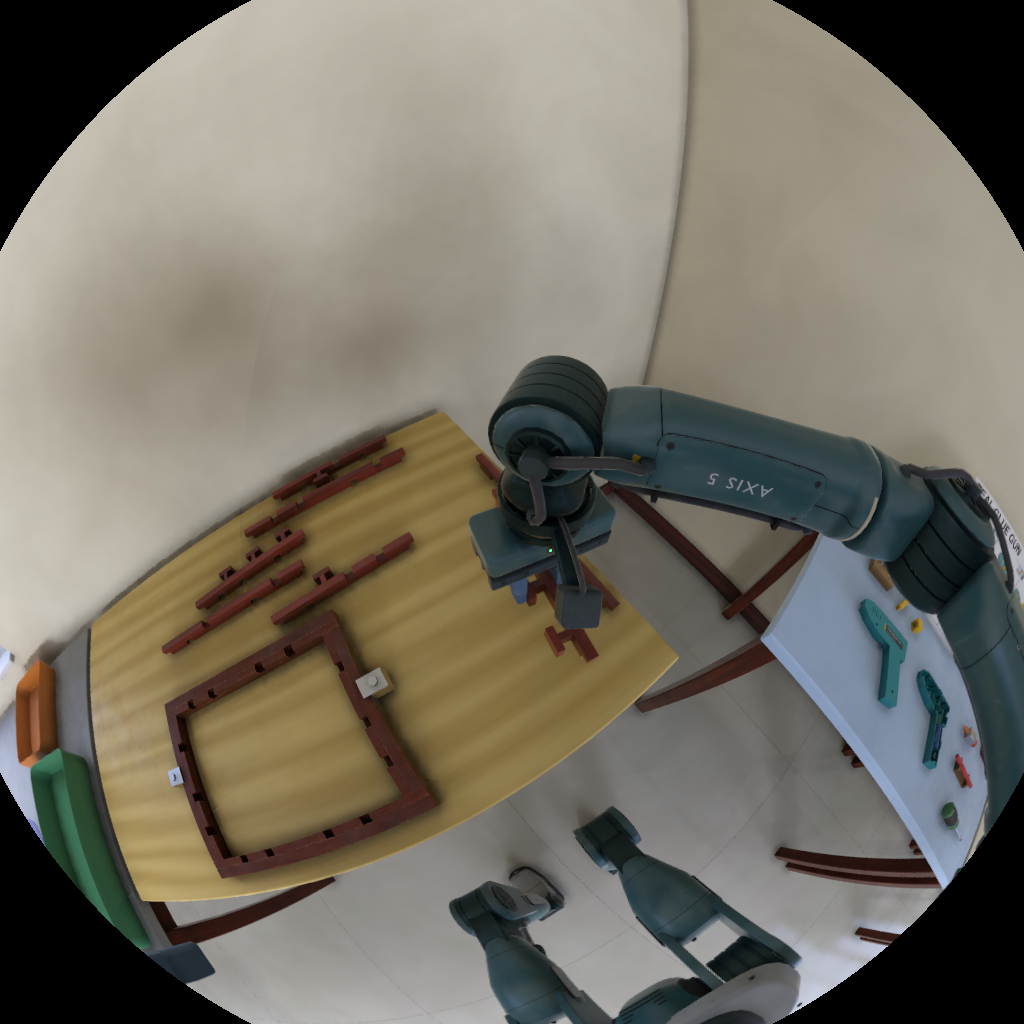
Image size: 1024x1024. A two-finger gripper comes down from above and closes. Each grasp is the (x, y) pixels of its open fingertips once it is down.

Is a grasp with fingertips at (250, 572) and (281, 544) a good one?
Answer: No

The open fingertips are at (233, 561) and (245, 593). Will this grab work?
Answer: Yes

